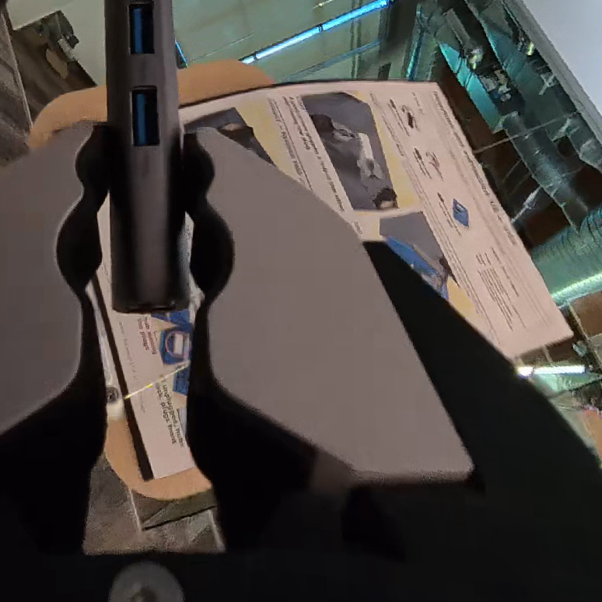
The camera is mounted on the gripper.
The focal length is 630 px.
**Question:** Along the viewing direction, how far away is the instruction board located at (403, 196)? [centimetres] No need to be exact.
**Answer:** 60 centimetres.

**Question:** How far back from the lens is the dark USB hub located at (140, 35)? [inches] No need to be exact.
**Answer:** 4 inches.

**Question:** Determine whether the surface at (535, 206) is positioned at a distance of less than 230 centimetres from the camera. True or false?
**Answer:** False.

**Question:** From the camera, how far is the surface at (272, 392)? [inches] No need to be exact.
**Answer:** 3 inches.

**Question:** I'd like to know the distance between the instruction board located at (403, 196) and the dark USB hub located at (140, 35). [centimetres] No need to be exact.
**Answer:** 50 centimetres.

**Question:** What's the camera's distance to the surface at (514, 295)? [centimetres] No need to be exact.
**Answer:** 65 centimetres.

